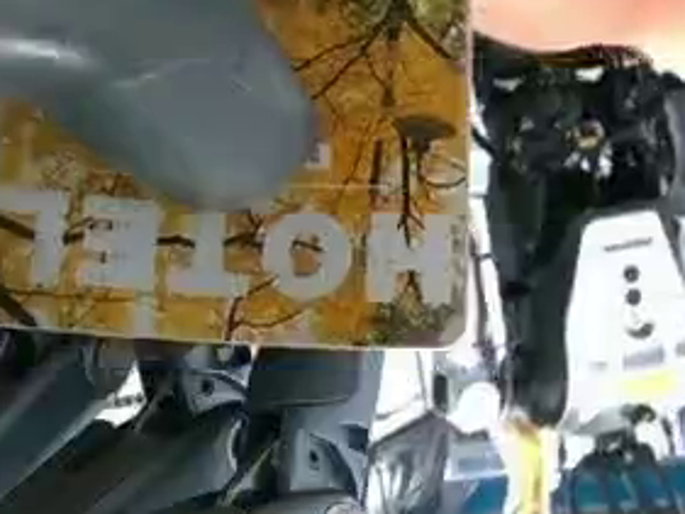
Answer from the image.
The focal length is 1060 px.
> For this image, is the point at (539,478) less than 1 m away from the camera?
no
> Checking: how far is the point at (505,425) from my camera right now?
The point at (505,425) sits about 1.98 m away.
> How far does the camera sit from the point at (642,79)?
It's roughly 1.98 m from the lens.
